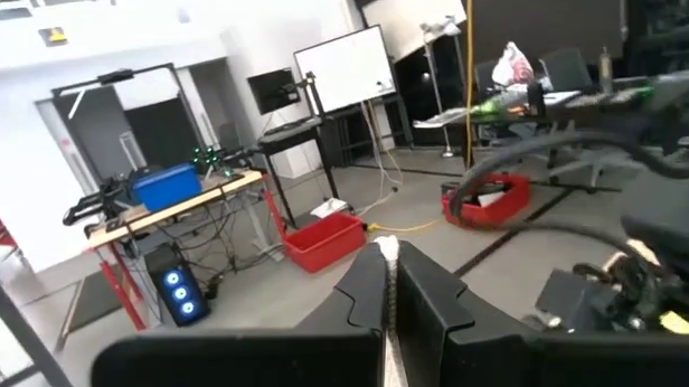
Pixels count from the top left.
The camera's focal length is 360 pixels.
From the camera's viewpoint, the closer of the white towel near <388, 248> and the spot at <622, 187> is the white towel near <388, 248>.
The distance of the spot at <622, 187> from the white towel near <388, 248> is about 3.27 m.
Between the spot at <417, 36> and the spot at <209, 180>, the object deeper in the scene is the spot at <417, 36>.
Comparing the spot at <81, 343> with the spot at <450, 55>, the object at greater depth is the spot at <450, 55>.
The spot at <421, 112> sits 4.86 m from the camera.
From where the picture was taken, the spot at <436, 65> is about 4.35 m away.
